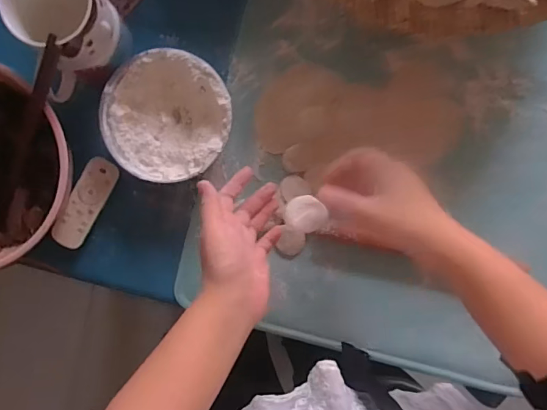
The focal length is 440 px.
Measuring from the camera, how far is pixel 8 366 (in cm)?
151.1

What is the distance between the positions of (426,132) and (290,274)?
22.5 cm

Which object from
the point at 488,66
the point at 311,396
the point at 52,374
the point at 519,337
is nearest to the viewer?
the point at 519,337

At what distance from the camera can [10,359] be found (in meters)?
1.520

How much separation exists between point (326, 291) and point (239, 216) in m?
0.168

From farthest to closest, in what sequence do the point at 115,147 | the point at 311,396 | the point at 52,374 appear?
the point at 52,374 → the point at 115,147 → the point at 311,396

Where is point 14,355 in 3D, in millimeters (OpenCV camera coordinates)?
(-943, 548, 1541)

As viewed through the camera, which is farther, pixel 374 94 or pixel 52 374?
pixel 52 374

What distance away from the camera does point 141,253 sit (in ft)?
1.700

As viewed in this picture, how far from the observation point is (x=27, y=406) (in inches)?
61.65

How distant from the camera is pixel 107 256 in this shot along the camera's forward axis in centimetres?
51.3

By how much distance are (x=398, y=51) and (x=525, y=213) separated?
0.782 feet

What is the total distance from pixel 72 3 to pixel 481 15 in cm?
39.9

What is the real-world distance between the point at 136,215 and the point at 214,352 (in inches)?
9.67

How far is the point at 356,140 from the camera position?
0.512m

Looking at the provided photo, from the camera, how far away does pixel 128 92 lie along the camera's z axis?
0.487 metres

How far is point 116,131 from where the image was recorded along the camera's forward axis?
0.481 meters

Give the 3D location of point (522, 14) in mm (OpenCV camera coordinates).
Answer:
(223, -171, 415)

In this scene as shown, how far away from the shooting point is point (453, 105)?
0.523 metres

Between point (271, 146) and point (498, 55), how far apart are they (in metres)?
0.279

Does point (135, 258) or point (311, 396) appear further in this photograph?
point (135, 258)

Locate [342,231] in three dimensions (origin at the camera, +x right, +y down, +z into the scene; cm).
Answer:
(7.7, 3.0, 50.4)

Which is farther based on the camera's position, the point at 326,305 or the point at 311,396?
the point at 326,305
